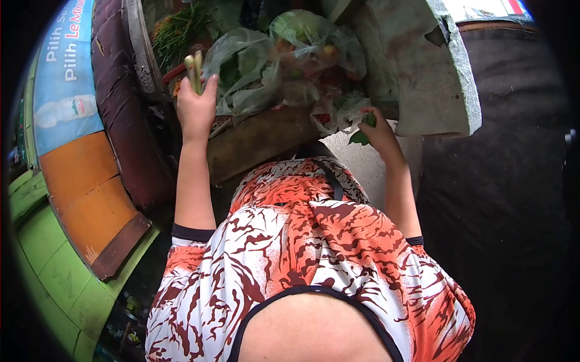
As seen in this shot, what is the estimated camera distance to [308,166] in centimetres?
40.8

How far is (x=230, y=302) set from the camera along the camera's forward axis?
0.444 feet

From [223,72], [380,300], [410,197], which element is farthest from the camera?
[223,72]

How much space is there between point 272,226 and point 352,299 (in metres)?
0.12

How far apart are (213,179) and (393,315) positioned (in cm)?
64.9

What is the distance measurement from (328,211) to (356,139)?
11.16 inches

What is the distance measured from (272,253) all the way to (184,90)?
0.982 ft

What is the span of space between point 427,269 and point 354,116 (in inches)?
16.32

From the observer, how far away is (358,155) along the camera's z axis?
1.39 m

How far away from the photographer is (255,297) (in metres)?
0.14

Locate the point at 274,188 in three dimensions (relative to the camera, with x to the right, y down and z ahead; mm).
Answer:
(-35, 21, 335)

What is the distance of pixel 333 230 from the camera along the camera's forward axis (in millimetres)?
210

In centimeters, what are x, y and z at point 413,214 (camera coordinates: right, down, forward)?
(27.0, 8.6, 35.3)

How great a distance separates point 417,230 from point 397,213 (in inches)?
2.91

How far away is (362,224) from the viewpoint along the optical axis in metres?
0.21

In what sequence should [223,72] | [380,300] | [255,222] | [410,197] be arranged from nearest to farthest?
1. [380,300]
2. [255,222]
3. [410,197]
4. [223,72]

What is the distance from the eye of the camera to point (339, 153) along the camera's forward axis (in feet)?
4.53

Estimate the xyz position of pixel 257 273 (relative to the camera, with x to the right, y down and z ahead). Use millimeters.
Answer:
(-38, 99, 169)

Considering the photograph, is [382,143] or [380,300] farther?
[382,143]

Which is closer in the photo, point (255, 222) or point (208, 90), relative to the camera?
point (255, 222)

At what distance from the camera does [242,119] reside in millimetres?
591

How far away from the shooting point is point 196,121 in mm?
266

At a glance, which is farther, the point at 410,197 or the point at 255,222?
the point at 410,197
